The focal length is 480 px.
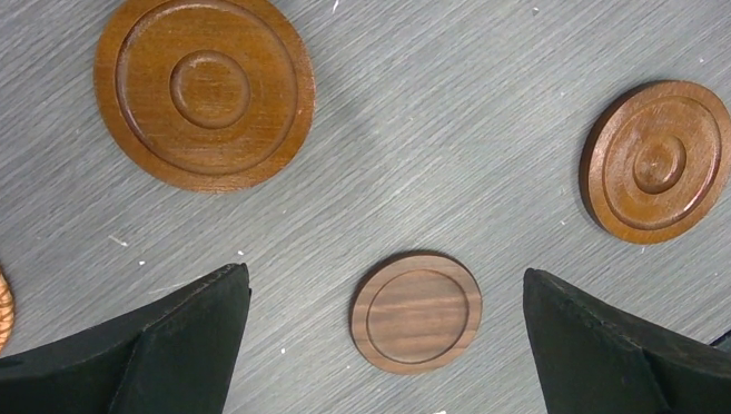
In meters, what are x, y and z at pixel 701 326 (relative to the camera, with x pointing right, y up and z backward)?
(0.268, -0.095, -0.363)

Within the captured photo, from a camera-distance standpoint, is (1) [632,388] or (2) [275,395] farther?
(2) [275,395]

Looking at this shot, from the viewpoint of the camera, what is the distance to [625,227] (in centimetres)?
31.4

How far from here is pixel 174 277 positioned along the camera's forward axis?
0.291 meters

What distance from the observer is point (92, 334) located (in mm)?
93

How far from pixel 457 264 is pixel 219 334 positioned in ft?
0.682

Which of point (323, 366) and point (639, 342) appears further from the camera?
point (323, 366)

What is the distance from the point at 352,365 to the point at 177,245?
138 millimetres

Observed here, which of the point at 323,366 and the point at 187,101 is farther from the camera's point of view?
the point at 323,366

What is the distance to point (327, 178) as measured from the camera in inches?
11.31

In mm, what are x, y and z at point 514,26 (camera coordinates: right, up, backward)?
(87, 105, -277)

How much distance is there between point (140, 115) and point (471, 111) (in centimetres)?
18.3

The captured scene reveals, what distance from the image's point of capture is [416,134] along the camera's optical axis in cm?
28.7

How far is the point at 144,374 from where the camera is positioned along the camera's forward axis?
0.089m

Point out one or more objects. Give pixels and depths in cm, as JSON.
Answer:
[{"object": "small dark coaster", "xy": [417, 313], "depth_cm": 31.5}]

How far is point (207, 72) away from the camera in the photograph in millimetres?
258

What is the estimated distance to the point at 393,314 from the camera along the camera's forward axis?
313 millimetres

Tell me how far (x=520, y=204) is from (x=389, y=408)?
0.564 ft
